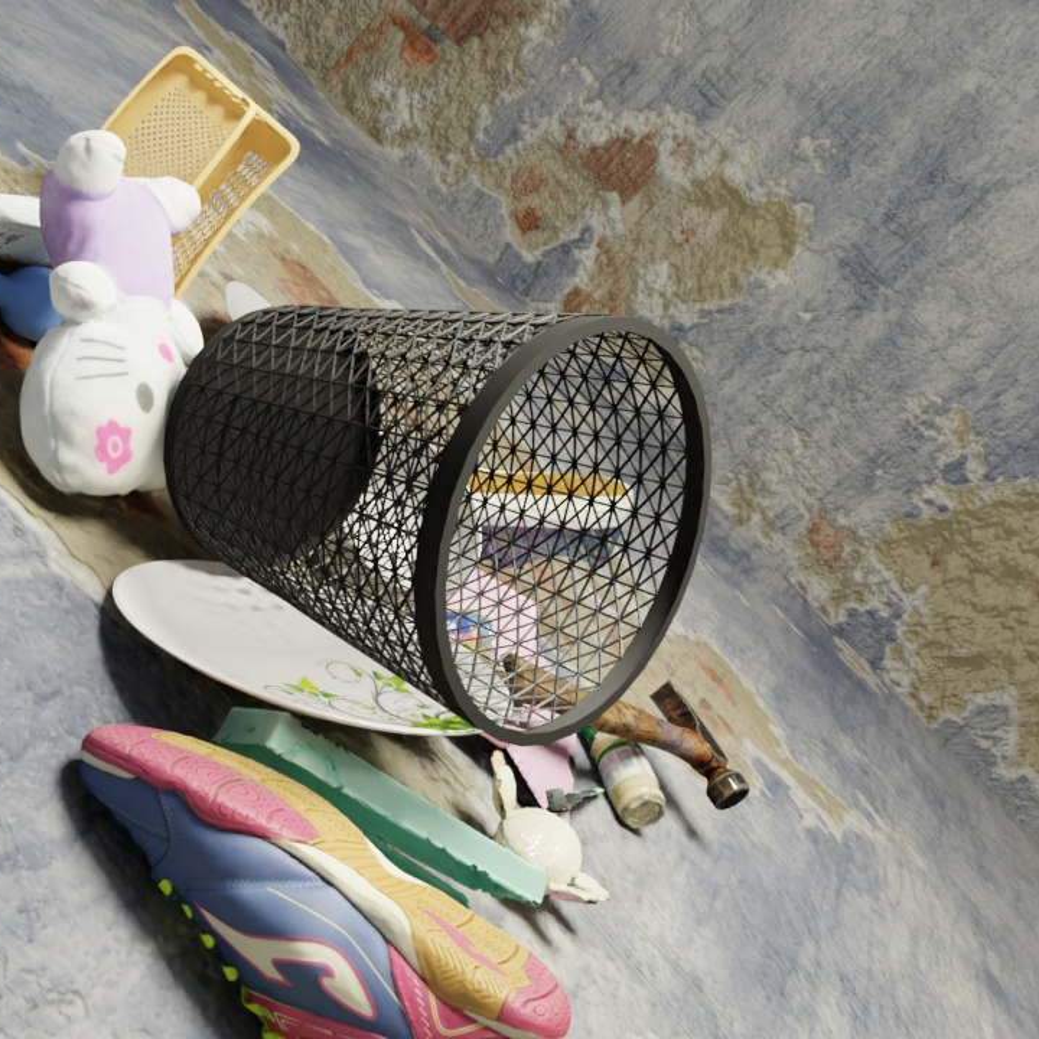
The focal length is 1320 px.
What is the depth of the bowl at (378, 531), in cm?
98.2
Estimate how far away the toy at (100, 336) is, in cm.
78.1
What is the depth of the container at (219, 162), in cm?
104.9
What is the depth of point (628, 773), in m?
1.035
